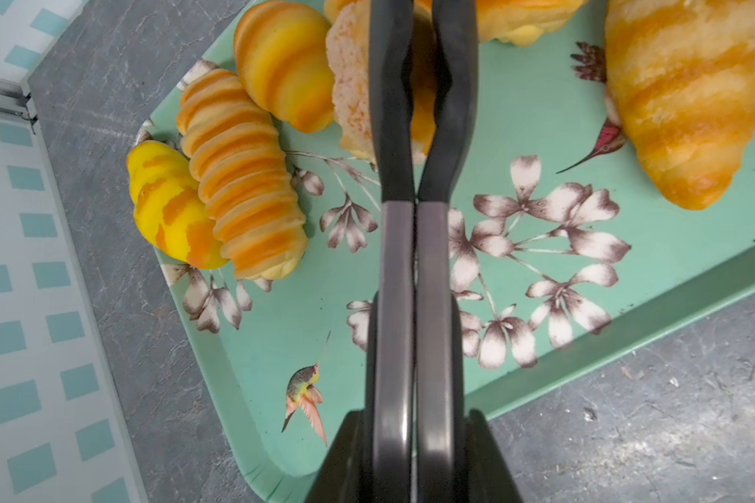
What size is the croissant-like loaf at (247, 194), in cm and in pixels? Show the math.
Actual span: about 14.4 cm
Opposite edges: (207, 74), (276, 278)
Span in the image = sqrt((276 - 207)^2 + (278 - 74)^2) = 215 px
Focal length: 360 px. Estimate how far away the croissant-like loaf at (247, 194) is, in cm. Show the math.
Depth = focal length * actual span / span in the image = 360 * 14.4 / 215 = 24.1 cm
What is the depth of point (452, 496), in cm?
6.6
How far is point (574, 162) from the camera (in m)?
0.202
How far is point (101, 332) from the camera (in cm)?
35.8
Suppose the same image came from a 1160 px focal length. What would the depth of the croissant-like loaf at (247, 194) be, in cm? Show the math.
Depth = focal length * actual span / span in the image = 1160 * 14.4 / 215 = 77.7 cm
